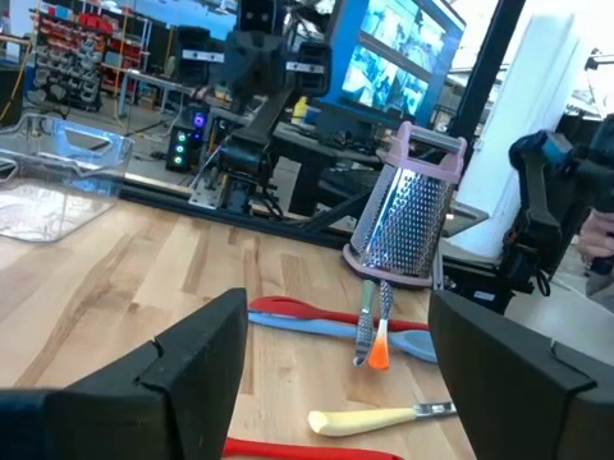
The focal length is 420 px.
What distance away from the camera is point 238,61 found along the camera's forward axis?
0.476 m

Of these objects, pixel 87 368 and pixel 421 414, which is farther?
pixel 421 414

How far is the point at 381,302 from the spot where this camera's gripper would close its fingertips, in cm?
35.4

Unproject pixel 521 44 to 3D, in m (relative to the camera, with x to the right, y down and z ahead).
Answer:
(1.000, -0.869, 1.936)

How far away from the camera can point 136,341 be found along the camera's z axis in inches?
11.80

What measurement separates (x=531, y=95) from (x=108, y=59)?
2.947 metres

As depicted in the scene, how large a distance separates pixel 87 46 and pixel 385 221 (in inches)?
136.07

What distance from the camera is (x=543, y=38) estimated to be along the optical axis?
1.930 m

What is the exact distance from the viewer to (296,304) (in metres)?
0.387

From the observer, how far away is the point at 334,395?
1.020 ft

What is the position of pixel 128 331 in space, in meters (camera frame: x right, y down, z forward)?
(-0.133, 0.076, 0.307)

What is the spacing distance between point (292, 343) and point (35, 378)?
18.5 cm

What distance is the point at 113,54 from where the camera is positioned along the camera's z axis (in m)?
3.192

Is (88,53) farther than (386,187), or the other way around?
(88,53)

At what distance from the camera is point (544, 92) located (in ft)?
6.474

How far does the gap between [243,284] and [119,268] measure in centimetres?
11.4

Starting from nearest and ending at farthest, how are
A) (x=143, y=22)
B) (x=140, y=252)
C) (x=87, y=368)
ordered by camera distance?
(x=87, y=368) → (x=140, y=252) → (x=143, y=22)

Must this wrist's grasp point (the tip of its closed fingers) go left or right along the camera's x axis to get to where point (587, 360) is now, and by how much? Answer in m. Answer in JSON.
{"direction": "right", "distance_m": 0.037}

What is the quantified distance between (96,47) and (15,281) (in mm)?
3481

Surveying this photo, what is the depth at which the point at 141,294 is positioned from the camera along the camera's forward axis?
34.9 centimetres

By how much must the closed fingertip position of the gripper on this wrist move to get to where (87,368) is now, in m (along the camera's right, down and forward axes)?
(-0.152, 0.070, 0.157)

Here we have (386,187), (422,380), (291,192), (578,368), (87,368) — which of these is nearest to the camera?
(578,368)

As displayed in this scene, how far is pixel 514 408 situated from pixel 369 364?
29.5 cm

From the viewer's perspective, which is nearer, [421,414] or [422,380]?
[421,414]

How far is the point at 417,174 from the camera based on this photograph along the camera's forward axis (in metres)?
0.511

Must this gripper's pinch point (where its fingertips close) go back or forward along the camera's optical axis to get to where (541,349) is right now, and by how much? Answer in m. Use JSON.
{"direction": "back", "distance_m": 0.037}

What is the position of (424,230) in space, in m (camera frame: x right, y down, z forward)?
(0.146, 0.001, 0.519)
